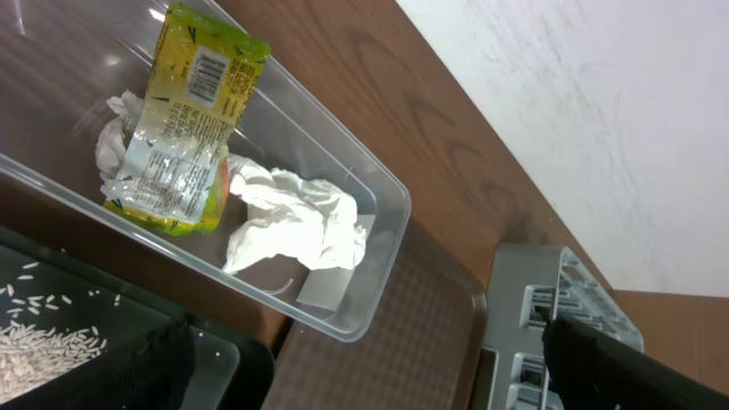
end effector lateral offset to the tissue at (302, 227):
left 49 mm
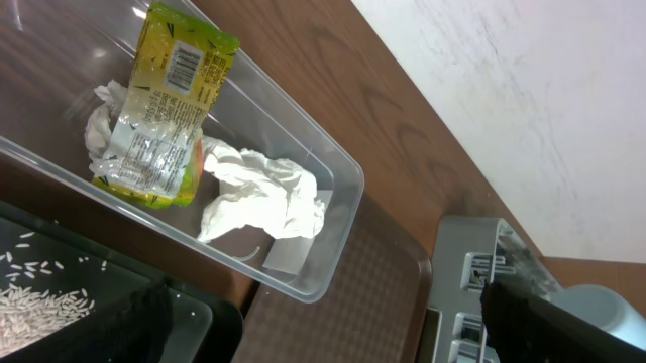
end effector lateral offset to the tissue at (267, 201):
left 49 mm
